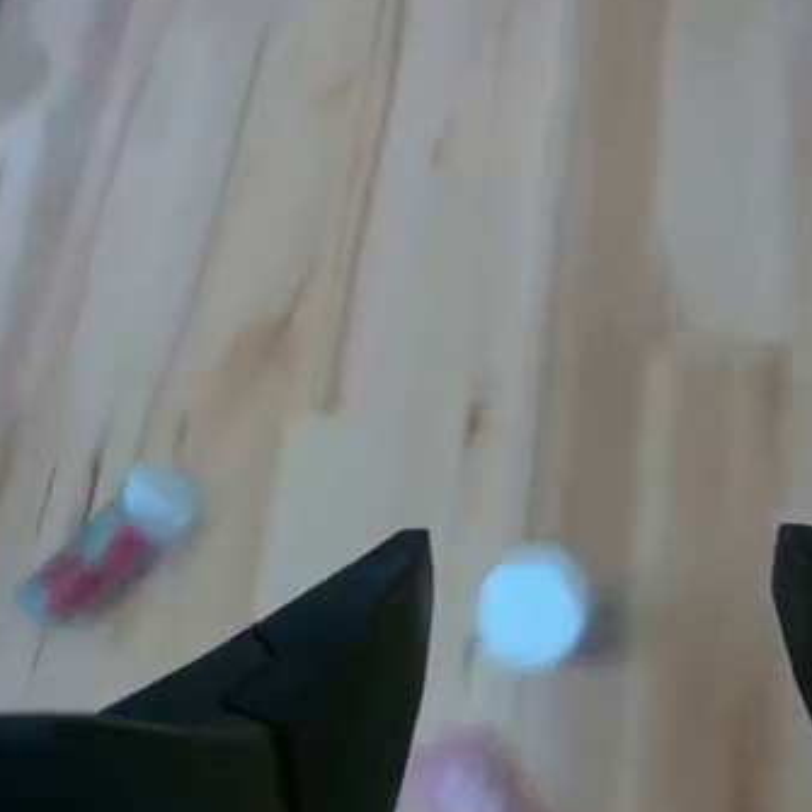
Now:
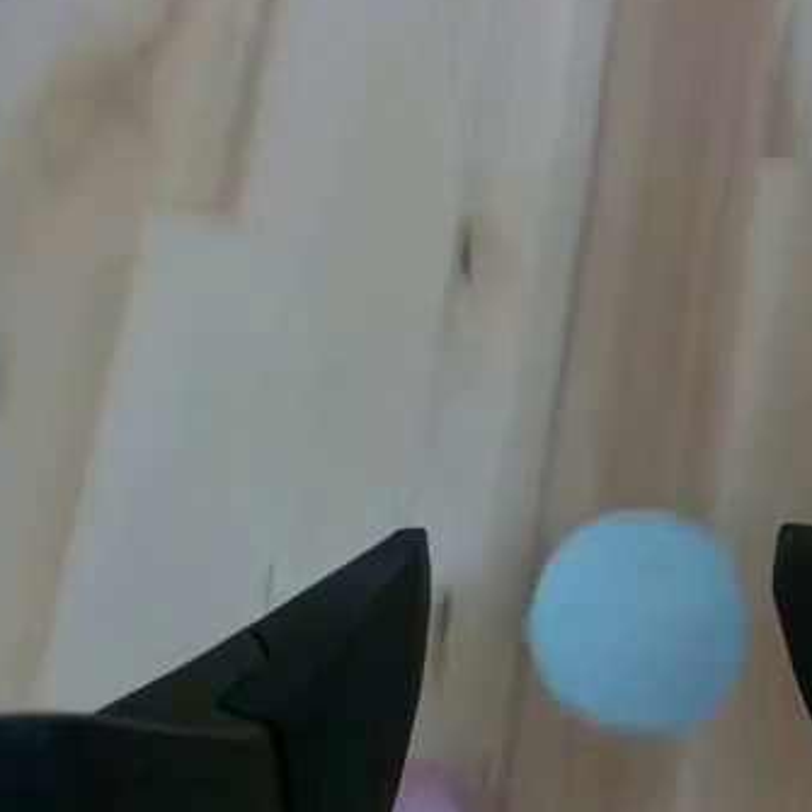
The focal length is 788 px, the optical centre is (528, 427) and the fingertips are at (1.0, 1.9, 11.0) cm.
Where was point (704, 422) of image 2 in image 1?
[625, 526]
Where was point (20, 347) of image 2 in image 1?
[219, 503]
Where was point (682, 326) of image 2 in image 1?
[608, 460]
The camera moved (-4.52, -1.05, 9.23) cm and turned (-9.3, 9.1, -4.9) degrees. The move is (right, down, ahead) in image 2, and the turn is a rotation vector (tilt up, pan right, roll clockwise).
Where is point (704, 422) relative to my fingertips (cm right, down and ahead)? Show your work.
Match in image 1: (625, 526)
Lens distortion: small
Corrected for the turn = (625, 526) rotated by (9.3, -9.1, 4.9) degrees = (496, 400)
Shift in x = 496 - 704 = -208 px
Pixels from centre = 496 - 528 = -32 px
Depth = (focal length * move right - pixels from centre * move ahead) / shift = (788 * (-4.52) - (-32) * 9.23) / (-208) = (-3561.76 - (-295.36)) / (-208) = -3266.4 / (-208) = 15.7 cm
Right of the camera = (x - centre x) * depth / focal length = (704 - 528) * 15.7 / 788 = 3.5 cm
Down from the camera = (y - centre y) * depth / focal length = (422 - 427) * 15.7 / 788 = -0.1 cm
Offset = (right, down, depth) - fingertips = (3.5, -0.1, 15.7) - (1.0, 1.9, 11.0) = (2.5, -2.0, 4.7) cm
Between the fingers? no
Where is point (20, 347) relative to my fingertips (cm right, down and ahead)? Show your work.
Match in image 1: (219, 503)
Lens distortion: small
Corrected for the turn = (219, 503) rotated by (9.3, -9.1, 4.9) degrees = (63, 341)
Shift in x = 63 - 20 = 43 px
Pixels from centre = 63 - 528 = -465 px
Depth = (focal length * move right - pixels from centre * move ahead) / shift = (788 * (-4.52) - (-465) * 9.23) / 43 = (-3561.76 - (-4291.95)) / 43 = 730.19 / 43 = 17.0 cm
Right of the camera = (x - centre x) * depth / focal length = (20 - 528) * 17.0 / 788 = -11.0 cm
Down from the camera = (y - centre y) * depth / focal length = (347 - 427) * 17.0 / 788 = -1.7 cm
Offset = (right, down, depth) - fingertips = (-11.0, -1.7, 17.0) - (1.0, 1.9, 11.0) = (-12.0, -3.6, 6.0) cm
Between the fingers? no
